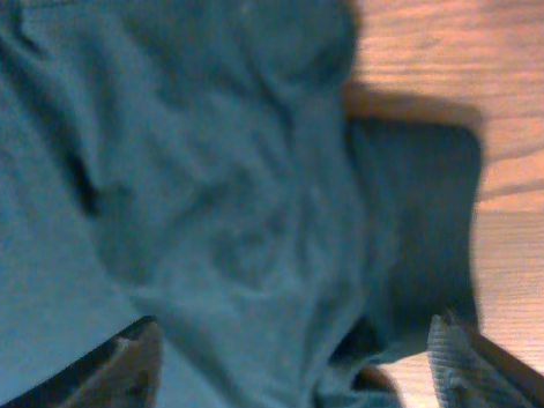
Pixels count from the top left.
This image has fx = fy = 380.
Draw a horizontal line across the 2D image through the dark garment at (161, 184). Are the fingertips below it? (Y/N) Y.
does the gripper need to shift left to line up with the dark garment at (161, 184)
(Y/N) Y.
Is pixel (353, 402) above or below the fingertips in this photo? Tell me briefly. Pixel (353, 402) appears below the fingertips in the photo.
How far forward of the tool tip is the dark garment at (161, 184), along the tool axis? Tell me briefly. Something like 6.3 inches.
